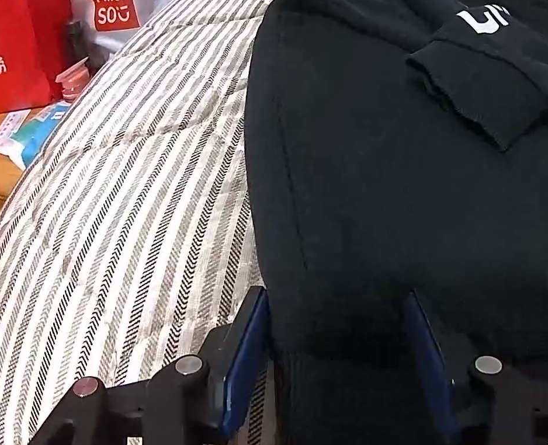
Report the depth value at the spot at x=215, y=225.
about 15.4 cm
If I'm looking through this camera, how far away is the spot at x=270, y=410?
about 11.0 cm
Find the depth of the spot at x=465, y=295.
about 12.9 cm
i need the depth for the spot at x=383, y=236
about 14.2 cm
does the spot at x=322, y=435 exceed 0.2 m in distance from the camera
no
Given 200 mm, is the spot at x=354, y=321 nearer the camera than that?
yes
